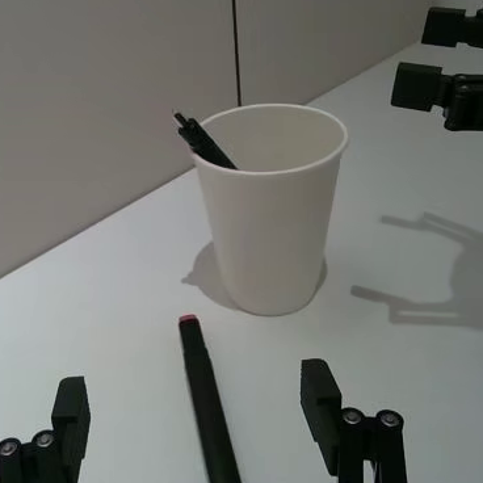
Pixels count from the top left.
Q1. Estimate the actual length of the cup. (Unit: centimeters) No need to be exact.
A1. 13 cm

Q2. Find the true width of the cup. (Unit: centimeters) No need to be exact.
A2. 7 cm

Q3. I want to know how far the pen is from the camera. (Unit: centimeters) No need to be exact.
A3. 26 cm

Q4. Estimate depth: the cup. (Unit: centimeters) No need to be exact.
A4. 27 cm

